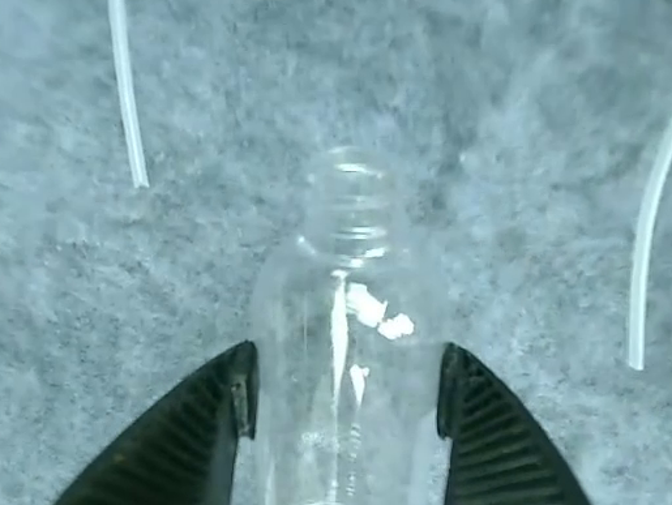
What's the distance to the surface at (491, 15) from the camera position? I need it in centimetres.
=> 13.0 cm
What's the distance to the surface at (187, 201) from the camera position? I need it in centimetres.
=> 14.5 cm
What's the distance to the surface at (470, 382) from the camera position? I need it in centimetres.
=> 11.7 cm
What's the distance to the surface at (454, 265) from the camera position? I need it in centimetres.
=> 15.1 cm
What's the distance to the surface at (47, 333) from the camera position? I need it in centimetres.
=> 15.7 cm
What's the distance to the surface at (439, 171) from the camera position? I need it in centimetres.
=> 14.2 cm
